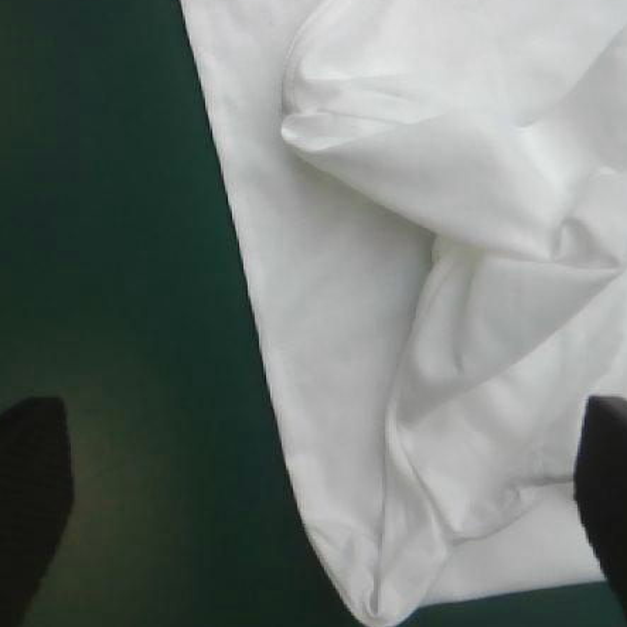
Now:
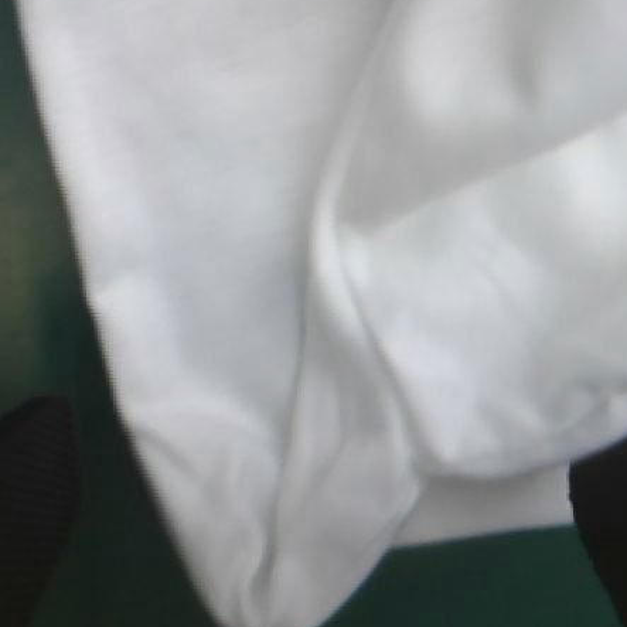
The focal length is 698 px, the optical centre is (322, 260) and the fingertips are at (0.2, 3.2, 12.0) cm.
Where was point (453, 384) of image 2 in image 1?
[457, 496]
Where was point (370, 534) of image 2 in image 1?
[425, 571]
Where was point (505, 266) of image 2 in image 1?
[476, 439]
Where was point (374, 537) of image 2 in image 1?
[427, 573]
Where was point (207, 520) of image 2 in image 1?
[346, 567]
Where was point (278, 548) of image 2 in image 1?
[381, 581]
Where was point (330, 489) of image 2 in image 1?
[404, 551]
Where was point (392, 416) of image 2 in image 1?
[430, 513]
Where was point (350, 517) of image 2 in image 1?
[414, 564]
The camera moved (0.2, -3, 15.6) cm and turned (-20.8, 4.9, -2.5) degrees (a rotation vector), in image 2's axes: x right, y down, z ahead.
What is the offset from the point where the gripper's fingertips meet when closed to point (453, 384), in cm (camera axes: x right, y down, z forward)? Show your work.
Same point in image 1: (457, 496)
Lens distortion: small
With the camera's turn undone = (457, 496) rotated by (20.8, -4.9, 2.5) degrees = (386, 237)
Shift in y = 237 - 384 = -147 px
Pixels from centre = 237 - 260 = -23 px
Depth = (focal length · move down - pixels from centre · move ahead) / shift = (698 · (-3) - (-23) · 15.6) / (-147) = (-2094 - (-358.8)) / (-147) = -1735.2 / (-147) = 11.8 cm
Right of the camera = (x - centre x) · depth / focal length = (453 - 322) · 11.8 / 698 = 2.2 cm
Down from the camera = (y - centre y) · depth / focal length = (384 - 260) · 11.8 / 698 = 2.1 cm
Offset = (right, down, depth) - fingertips = (2.2, 2.1, 11.8) - (0.2, 3.2, 12.0) = (2.0, -1.1, -0.2) cm
Would closing now pinch that exact spot? maybe
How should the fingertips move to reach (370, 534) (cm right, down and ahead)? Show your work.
Same point in image 1: (425, 571)
Lens distortion: small
With the camera's turn undone = (425, 571) rotated by (20.8, -4.9, 2.5) degrees = (351, 300)
Shift in y = 300 - 534 = -234 px
Pixels from centre = 300 - 260 = 40 px
Depth = (focal length · move down - pixels from centre · move ahead) / shift = (698 · (-3) - 40 · 15.6) / (-234) = (-2094 - 624) / (-234) = -2718 / (-234) = 11.6 cm
Right of the camera = (x - centre x) · depth / focal length = (370 - 322) · 11.6 / 698 = 0.8 cm
Down from the camera = (y - centre y) · depth / focal length = (534 - 260) · 11.6 / 698 = 4.6 cm
Offset = (right, down, depth) - fingertips = (0.8, 4.6, 11.6) - (0.2, 3.2, 12.0) = (0.6, 1.4, -0.4) cm
Would closing now pinch that exact spot? maybe
